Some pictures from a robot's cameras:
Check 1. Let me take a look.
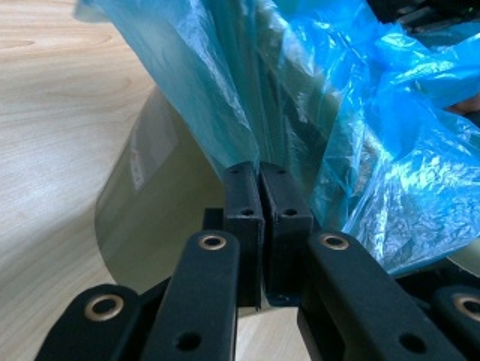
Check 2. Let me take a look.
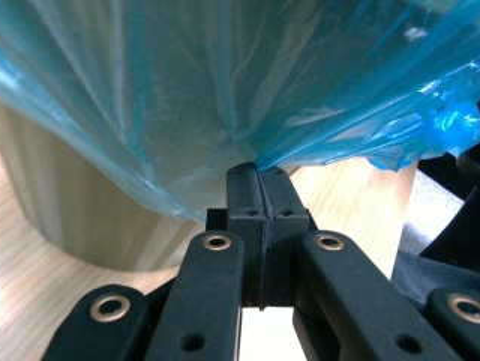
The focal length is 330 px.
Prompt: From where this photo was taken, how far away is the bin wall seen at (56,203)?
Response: 15.2 cm

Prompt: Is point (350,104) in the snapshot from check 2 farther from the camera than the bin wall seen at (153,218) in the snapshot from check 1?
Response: No

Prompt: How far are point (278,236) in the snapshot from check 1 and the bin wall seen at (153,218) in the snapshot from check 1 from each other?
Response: 11.6 cm

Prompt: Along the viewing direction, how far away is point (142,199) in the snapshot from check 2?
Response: 13.9 cm

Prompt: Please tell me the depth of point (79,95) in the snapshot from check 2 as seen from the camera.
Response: 9.7 cm

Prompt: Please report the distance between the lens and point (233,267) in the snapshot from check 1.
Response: 6.6 cm

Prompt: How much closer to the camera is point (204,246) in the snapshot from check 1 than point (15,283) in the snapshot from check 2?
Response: 9.6 cm

